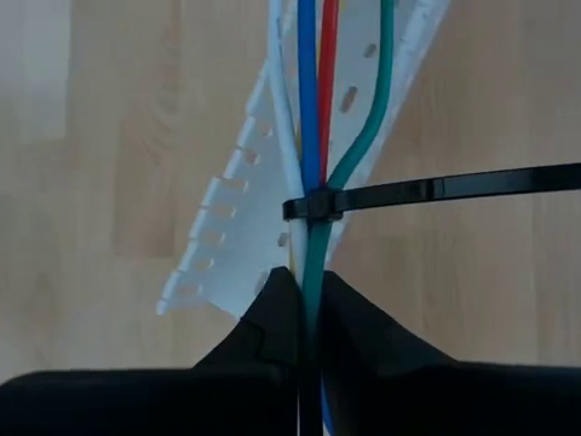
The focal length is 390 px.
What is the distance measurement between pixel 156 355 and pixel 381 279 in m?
0.132

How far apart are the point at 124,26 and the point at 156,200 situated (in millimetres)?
118

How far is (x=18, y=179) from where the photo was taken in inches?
10.29

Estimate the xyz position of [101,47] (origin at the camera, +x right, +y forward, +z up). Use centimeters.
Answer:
(-12.4, 24.8, 11.1)

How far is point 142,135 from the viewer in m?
0.233

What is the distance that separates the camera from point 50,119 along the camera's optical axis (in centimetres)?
25.7

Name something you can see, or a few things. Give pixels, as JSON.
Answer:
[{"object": "cables", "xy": [310, 109]}, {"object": "looped ziptie", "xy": [458, 188]}]

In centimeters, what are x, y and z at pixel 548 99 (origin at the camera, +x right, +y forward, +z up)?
(11.1, 17.6, 5.1)

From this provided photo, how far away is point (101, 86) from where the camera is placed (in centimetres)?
24.6

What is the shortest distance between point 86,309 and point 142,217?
0.069m

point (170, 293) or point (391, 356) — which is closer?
point (391, 356)

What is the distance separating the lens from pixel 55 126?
25.5 cm

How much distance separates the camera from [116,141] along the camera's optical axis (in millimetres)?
239

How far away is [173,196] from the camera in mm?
223

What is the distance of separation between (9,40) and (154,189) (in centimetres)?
17.8

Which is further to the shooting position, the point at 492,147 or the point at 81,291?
the point at 81,291

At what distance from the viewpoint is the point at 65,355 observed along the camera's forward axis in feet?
0.776

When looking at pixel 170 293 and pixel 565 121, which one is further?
pixel 170 293
